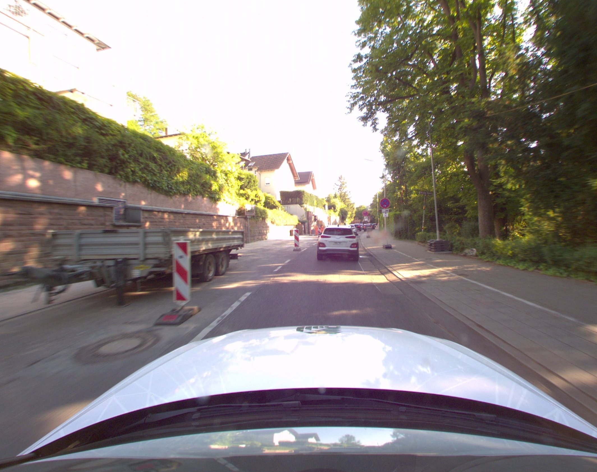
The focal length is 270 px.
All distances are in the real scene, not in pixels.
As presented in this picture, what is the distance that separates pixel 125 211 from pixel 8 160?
6.29 m

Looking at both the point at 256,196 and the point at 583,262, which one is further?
the point at 256,196

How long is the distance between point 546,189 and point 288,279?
290 inches

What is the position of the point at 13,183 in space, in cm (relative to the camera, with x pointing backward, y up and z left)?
(-794, 144, 782)

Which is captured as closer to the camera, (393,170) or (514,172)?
(514,172)

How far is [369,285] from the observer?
272 inches

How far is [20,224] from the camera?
757 cm

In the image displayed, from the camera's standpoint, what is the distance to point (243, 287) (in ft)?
22.5

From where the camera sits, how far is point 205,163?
22.6m

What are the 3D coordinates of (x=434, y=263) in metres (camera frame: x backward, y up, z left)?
(-9.25, -0.93, -4.74)

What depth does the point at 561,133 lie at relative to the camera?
611 centimetres

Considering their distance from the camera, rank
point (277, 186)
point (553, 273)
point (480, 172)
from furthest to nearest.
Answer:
point (277, 186), point (480, 172), point (553, 273)

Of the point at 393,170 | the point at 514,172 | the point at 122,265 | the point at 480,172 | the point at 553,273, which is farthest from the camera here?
the point at 393,170

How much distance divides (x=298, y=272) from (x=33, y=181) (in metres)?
8.30

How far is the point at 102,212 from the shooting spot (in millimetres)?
10157

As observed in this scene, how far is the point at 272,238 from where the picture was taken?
31560 millimetres

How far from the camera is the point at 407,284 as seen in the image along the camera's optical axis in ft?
21.8

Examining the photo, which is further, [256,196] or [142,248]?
[256,196]

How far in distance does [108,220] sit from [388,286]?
10016 mm

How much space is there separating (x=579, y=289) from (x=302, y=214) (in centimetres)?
4213

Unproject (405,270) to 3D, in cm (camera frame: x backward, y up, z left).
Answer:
(-839, -106, -337)

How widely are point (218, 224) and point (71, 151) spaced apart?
1036cm

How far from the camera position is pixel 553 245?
21.0ft
